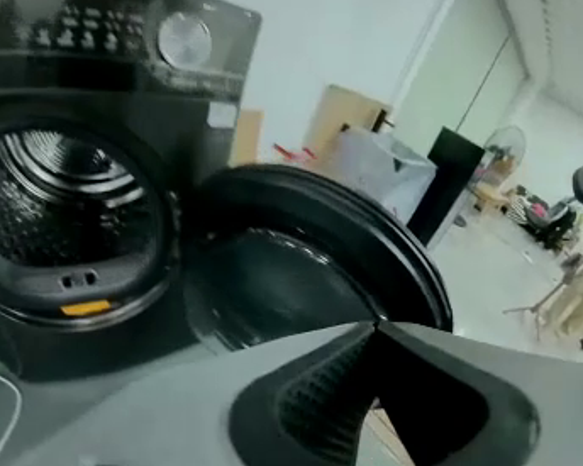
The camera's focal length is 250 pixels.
> Estimate how far from the lens the point at <327, 100> is.
A: 8.7 ft B: 16.8 ft C: 4.5 ft D: 2.3 ft
C
> Please compute the straight-line distance between the point at <517, 146> and the point at <327, 100>.
A: 15.3 ft B: 8.6 ft
B
> closest to cam between the point at <338, 24> and the point at <380, 72>?
A: the point at <338, 24> B: the point at <380, 72>
A
> Please tell me whether the point at <473, 14> or the point at <517, 146> is farther from the camera.
A: the point at <473, 14> B: the point at <517, 146>
B
> What's the camera depth reading for the point at <561, 285>?
A: 6.5 ft B: 4.2 ft C: 10.0 ft D: 15.5 ft
B
> How far would I have to move to get from the point at <473, 14> to the point at <380, 72> in a straight line?
A: 3.3 ft B: 4.7 ft
B
> Checking: how far is the point at <451, 153> from my camera right now?
A: 5.3 ft B: 10.0 ft C: 2.8 ft
A
> What distance separates the point at <451, 153> from the point at <561, 285>?
A: 15.7 ft B: 4.7 ft C: 8.6 ft
B
